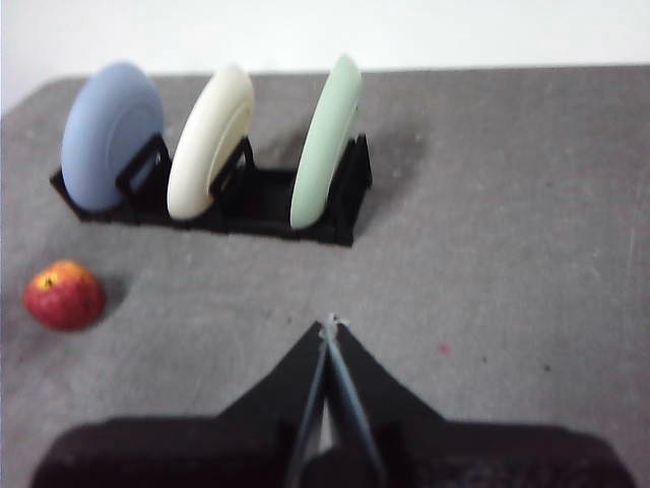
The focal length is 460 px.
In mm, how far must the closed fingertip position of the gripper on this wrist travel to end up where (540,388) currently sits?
329

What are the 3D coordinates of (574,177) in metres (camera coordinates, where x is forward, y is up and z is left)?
(0.545, 0.077, -0.286)

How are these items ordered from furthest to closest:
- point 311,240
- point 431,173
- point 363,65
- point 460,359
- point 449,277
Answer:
point 363,65 > point 431,173 > point 311,240 > point 449,277 > point 460,359

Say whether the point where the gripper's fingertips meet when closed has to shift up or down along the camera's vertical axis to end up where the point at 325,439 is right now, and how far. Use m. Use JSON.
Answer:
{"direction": "down", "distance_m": 0.143}

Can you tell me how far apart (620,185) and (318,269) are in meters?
0.357

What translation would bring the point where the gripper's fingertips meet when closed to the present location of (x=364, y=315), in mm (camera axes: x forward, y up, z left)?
(337, -49, -32)

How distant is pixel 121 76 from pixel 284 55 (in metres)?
0.367

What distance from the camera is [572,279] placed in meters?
0.457

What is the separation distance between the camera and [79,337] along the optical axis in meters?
0.510

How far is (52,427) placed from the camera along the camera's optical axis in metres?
0.442

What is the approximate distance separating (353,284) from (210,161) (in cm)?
20.3

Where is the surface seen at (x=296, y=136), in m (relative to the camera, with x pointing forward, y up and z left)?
(0.701, 0.162, 0.057)

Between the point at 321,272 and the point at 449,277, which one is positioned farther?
the point at 321,272

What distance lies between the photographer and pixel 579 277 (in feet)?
1.500

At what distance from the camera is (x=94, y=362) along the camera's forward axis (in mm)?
484

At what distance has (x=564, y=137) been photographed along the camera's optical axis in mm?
594

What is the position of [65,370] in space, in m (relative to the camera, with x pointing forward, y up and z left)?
(0.483, -0.135, 0.281)

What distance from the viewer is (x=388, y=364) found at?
1.415 feet

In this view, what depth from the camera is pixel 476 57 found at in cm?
73.6

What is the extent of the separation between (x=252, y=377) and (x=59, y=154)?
58.2 centimetres

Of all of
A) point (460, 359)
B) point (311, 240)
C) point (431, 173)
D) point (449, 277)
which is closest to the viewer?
point (460, 359)

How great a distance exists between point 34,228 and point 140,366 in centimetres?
32.9

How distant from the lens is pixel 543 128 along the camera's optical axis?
61.3cm

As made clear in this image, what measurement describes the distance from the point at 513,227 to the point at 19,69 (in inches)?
43.81

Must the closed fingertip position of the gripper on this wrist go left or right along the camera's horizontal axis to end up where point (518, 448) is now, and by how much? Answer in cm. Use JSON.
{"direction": "right", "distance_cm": 2.2}

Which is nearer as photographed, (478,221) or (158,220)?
(478,221)

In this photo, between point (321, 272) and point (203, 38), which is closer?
point (321, 272)
